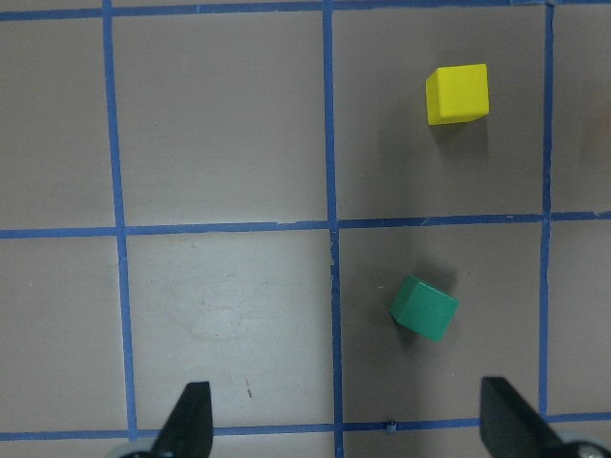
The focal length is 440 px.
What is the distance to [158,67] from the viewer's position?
483 mm

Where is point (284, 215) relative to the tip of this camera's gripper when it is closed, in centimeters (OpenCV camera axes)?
(-4.0, -7.3, 33.7)

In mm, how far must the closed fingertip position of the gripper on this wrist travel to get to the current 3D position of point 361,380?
376

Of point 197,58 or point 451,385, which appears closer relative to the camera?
point 197,58

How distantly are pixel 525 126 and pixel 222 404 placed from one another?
0.468 m

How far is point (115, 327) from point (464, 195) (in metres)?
0.424

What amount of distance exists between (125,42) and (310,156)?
236 mm

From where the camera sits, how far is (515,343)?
51.3cm

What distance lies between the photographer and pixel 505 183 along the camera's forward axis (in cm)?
49.8

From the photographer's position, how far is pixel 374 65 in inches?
19.11

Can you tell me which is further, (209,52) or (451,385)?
(451,385)

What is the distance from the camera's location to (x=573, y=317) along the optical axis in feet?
1.678

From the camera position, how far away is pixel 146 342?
506 millimetres

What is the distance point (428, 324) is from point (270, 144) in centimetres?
25.7

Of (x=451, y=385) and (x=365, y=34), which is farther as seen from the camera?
(x=451, y=385)

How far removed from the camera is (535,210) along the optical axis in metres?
0.501

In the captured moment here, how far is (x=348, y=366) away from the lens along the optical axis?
1.680 feet

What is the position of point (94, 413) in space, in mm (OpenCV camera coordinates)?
(-250, 216, 512)

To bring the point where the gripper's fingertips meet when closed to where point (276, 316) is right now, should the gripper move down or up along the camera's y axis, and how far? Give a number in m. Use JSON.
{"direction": "down", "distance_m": 0.043}

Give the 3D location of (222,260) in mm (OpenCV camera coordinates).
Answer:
(-98, 36, 500)

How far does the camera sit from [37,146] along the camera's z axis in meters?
0.487

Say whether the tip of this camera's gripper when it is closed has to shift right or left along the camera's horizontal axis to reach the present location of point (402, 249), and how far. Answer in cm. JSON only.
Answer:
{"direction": "right", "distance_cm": 9.3}

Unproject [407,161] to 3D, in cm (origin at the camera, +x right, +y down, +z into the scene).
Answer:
(10.9, -7.4, 49.4)

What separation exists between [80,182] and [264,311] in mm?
251

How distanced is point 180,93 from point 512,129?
370 millimetres
